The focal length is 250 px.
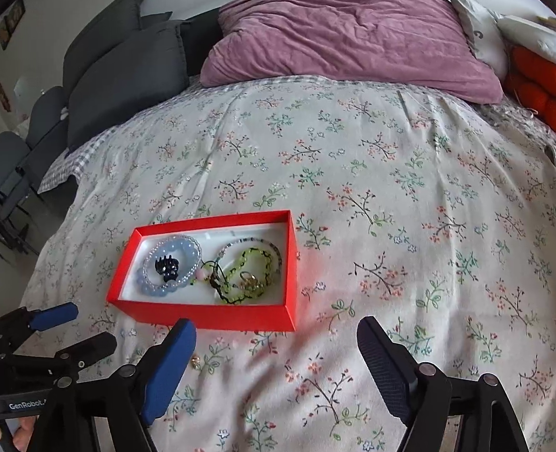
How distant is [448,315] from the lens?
173 millimetres

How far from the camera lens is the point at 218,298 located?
0.638 feet

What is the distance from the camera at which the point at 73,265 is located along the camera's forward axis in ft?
1.039

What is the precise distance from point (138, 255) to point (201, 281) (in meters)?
0.093

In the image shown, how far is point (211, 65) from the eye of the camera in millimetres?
554

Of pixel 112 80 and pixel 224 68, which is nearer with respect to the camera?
pixel 224 68

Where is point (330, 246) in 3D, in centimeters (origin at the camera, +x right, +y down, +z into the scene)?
(5.4, 2.1, 24.5)

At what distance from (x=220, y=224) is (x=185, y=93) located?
0.664 m

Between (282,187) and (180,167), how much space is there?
0.659 feet

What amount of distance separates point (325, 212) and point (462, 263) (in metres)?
0.164

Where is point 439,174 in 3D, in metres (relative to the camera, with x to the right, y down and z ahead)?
(0.215, -0.075, 0.273)

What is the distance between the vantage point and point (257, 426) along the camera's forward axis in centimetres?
14.7

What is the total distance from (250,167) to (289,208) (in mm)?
100

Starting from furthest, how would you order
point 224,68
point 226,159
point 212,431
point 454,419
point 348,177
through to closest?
point 224,68 > point 226,159 > point 348,177 > point 212,431 > point 454,419

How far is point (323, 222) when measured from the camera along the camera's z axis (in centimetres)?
26.5

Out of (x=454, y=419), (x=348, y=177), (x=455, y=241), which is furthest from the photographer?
(x=348, y=177)

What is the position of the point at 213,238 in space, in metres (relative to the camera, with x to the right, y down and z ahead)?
(-0.064, 0.011, 0.235)

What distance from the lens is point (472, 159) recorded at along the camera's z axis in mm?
265

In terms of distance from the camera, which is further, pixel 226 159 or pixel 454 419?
pixel 226 159

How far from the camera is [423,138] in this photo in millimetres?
302

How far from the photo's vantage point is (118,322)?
0.739 ft

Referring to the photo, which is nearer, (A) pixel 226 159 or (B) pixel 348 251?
(B) pixel 348 251

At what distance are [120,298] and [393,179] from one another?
33.9 centimetres
